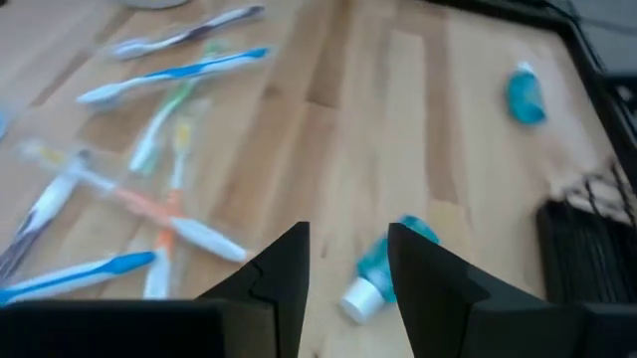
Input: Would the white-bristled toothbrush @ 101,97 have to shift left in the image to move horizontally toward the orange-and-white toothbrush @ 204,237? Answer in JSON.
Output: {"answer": "no"}
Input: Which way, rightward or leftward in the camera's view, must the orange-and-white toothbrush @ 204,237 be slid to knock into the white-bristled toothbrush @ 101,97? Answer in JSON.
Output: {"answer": "leftward"}
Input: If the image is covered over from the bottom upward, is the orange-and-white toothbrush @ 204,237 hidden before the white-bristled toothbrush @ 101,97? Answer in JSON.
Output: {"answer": "yes"}
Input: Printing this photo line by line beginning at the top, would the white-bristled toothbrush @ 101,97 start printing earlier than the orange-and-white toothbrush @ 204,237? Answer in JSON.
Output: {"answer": "yes"}
